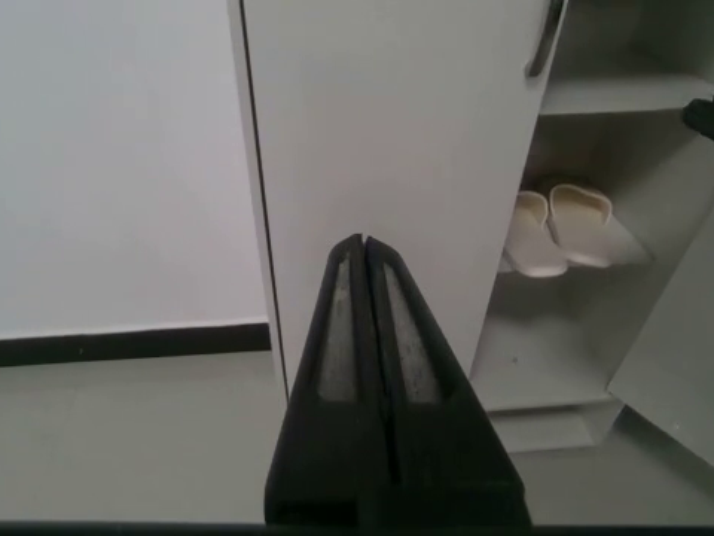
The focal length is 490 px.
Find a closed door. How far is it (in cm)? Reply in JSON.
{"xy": [386, 134], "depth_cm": 39.7}
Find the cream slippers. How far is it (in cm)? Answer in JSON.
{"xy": [567, 227], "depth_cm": 63.4}
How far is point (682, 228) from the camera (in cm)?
55.6
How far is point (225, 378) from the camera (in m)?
0.886
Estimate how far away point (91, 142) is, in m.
0.667
